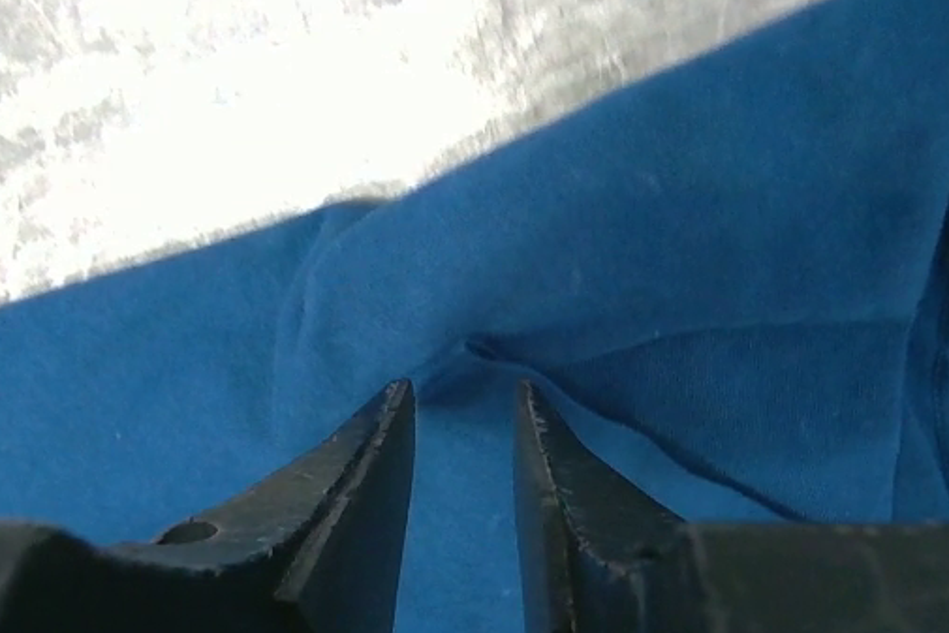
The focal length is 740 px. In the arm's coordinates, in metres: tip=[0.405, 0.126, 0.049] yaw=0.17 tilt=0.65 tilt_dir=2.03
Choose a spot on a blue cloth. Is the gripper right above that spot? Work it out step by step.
Blue cloth: pixel (778, 271)
Going straight down, the gripper lands at: (472, 384)
Gap right in the picture ≈ 0.060 m
Gap up in the picture ≈ 0.027 m
Picture right, in the arm's axes = (cos(yaw), sin(yaw)) = (cos(0.17), sin(0.17)) = (0.986, 0.169)
Picture up, in the arm's axes = (-sin(yaw), cos(yaw)) = (-0.169, 0.986)
Move = gap right × picture right + gap up × picture up = 0.060 × (0.986, 0.169) + 0.027 × (-0.169, 0.986) = (0.055, 0.037) m
New position = tip + move = (0.405, 0.126) + (0.055, 0.037) = (0.460, 0.163) m
Distance to move = √(0.055² + 0.037²) = 0.066 m
Lined up (within 0.02 m)? 0.066 ≥ 0.02, so no
